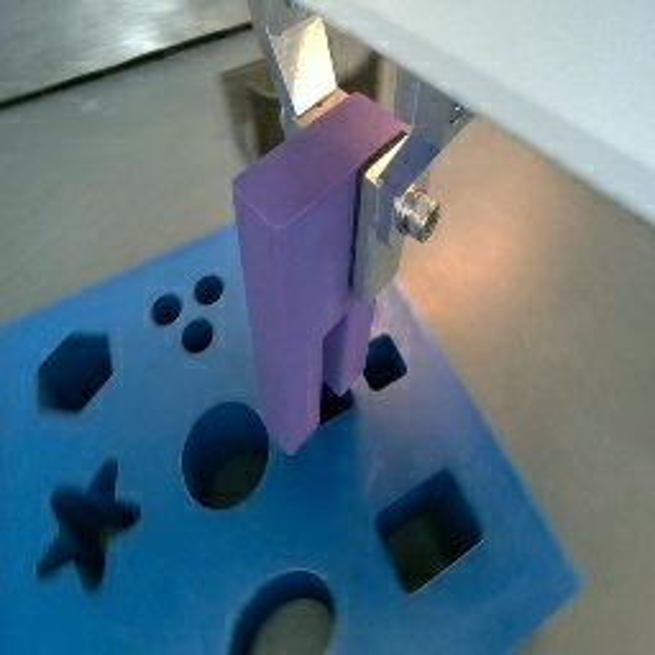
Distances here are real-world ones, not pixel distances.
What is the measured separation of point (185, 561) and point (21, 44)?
0.492 metres

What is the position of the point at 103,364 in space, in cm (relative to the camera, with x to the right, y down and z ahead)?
(-13.2, 1.6, 24.3)

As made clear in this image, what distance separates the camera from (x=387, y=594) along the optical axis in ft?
0.553

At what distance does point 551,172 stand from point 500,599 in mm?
314

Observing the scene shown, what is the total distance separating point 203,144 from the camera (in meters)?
0.400

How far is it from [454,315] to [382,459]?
0.134 meters

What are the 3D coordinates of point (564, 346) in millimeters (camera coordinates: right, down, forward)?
(174, 9, 283)

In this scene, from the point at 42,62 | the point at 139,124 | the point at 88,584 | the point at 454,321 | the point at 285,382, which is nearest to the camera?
the point at 285,382

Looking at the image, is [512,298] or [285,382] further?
[512,298]

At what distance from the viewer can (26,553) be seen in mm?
178

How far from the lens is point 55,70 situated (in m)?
0.448

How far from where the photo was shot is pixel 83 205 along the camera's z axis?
1.184ft

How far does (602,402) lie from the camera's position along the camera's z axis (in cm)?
26.3

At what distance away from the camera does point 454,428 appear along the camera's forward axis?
202mm

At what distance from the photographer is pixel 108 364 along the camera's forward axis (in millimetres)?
240

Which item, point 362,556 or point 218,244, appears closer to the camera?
point 362,556

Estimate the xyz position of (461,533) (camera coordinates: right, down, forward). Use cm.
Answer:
(7.1, 7.6, 19.9)

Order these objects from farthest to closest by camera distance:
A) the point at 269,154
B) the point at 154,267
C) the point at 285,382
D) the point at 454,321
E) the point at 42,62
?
1. the point at 42,62
2. the point at 454,321
3. the point at 154,267
4. the point at 285,382
5. the point at 269,154

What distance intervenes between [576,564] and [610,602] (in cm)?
1.8

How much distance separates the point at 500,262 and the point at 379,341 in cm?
14.9

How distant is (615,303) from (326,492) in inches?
10.16

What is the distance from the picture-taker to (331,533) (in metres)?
0.180

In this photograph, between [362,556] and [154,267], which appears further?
[154,267]
